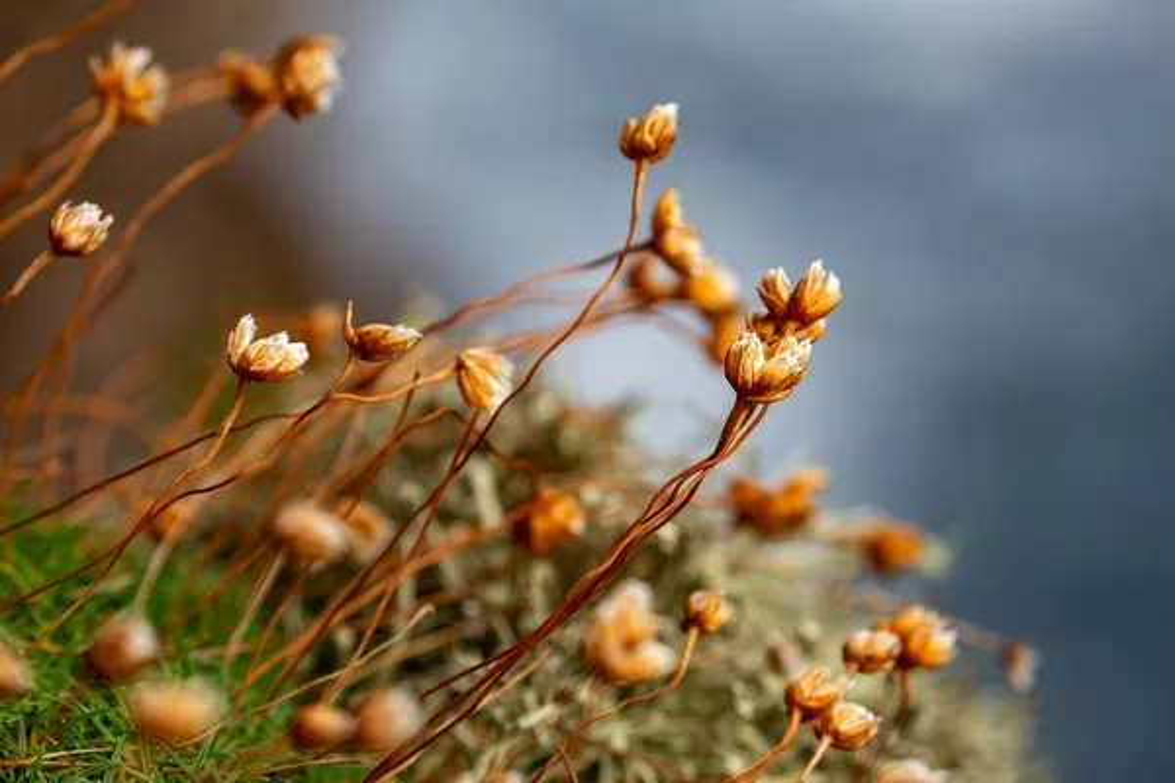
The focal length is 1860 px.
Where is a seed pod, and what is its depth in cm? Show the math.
Location: (173, 709)
Opposite edges: (130, 709), (222, 709)
Size in the image = 222 - 130 = 92 px
Actual size ≈ 1.4 cm
Distance from the camera = focal length · actual size / size in the image = 1860 · 1.4 / 92 = 28.3 cm
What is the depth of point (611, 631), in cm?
37.1
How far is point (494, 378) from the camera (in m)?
0.368
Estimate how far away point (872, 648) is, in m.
0.362
